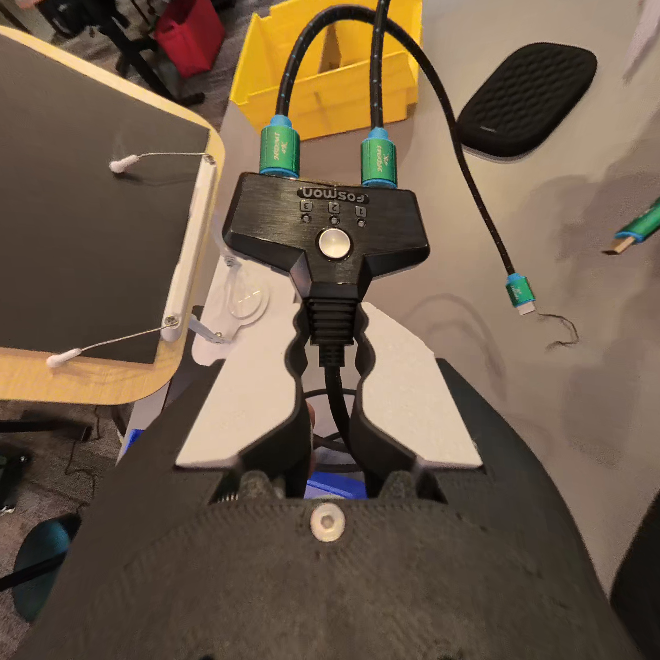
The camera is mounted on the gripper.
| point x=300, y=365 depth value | 11 centimetres |
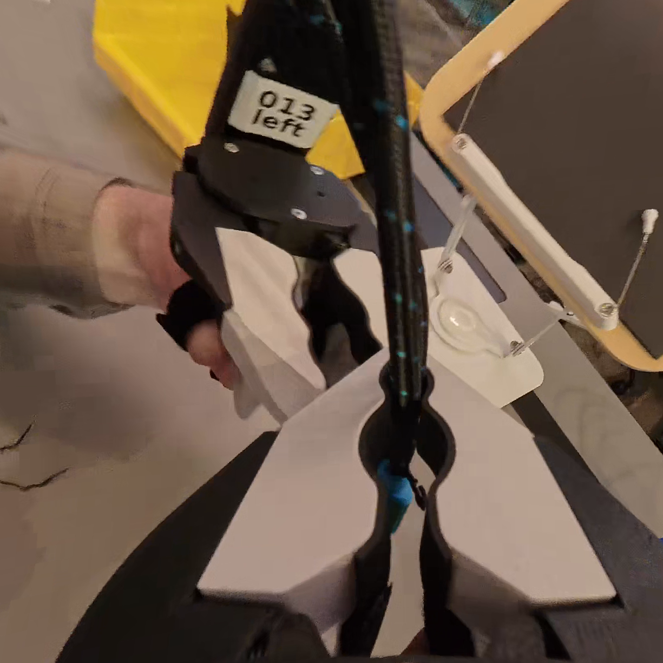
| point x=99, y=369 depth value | 37 centimetres |
